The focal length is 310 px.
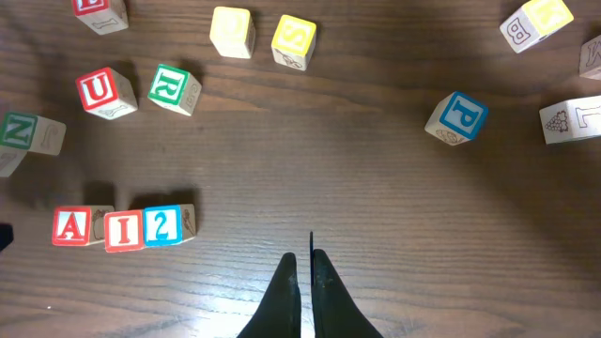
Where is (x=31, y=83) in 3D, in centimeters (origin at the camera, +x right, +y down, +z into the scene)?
(-24.9, -7.9, 28.3)

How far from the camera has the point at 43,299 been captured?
0.860ft

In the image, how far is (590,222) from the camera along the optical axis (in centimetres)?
25.1

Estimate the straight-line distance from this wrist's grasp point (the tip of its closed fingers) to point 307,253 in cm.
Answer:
16.7

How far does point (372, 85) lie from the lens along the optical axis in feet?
0.886

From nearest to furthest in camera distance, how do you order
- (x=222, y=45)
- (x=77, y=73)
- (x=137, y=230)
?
(x=137, y=230) → (x=222, y=45) → (x=77, y=73)

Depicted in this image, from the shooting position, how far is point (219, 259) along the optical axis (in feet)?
0.852

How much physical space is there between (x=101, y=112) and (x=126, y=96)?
0.078 ft

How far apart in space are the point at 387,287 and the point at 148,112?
0.848 feet

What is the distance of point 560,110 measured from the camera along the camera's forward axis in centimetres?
23.7

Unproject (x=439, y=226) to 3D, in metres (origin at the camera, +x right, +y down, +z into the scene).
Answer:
(0.120, 0.050, 0.256)

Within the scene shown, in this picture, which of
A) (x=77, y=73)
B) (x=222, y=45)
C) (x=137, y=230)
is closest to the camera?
(x=137, y=230)

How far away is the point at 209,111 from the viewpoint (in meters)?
0.273

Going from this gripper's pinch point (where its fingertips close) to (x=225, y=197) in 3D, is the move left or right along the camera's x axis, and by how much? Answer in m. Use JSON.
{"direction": "left", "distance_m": 0.062}

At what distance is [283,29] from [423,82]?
13.1 centimetres

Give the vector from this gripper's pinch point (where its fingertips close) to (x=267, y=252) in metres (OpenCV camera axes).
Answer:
(-0.026, 0.037, 0.164)

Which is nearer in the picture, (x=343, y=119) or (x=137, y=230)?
(x=137, y=230)

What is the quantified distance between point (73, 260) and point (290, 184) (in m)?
0.201

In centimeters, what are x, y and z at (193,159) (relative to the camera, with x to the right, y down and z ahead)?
(-9.2, -0.7, 26.9)

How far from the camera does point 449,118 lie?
0.233 metres

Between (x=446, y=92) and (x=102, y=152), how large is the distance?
0.311 m

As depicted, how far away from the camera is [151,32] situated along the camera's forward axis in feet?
0.929

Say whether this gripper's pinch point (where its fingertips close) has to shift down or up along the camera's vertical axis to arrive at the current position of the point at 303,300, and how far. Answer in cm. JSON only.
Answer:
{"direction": "down", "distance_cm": 7.7}

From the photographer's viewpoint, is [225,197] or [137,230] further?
[225,197]

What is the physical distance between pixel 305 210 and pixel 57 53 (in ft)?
0.904

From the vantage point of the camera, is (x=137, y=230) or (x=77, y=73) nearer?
(x=137, y=230)

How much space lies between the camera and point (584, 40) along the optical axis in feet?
0.877
